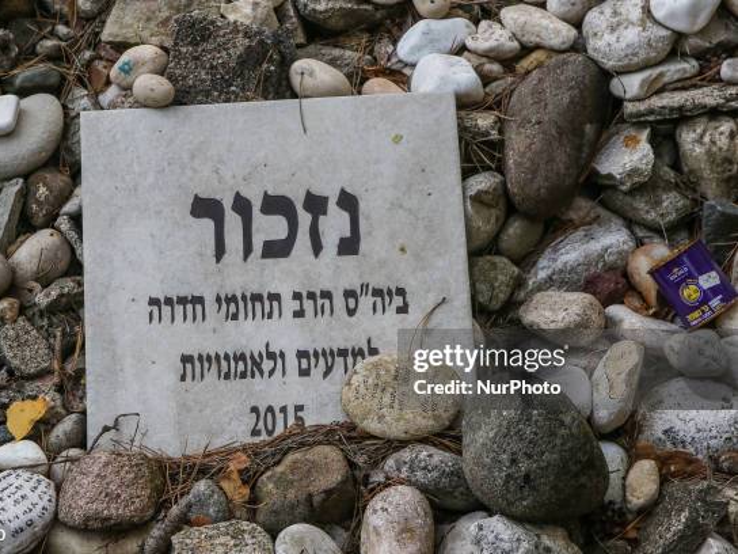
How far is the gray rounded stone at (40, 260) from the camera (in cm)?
311.1
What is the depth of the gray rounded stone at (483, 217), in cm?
303.7
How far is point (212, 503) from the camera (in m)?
2.658
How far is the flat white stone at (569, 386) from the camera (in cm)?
279.1
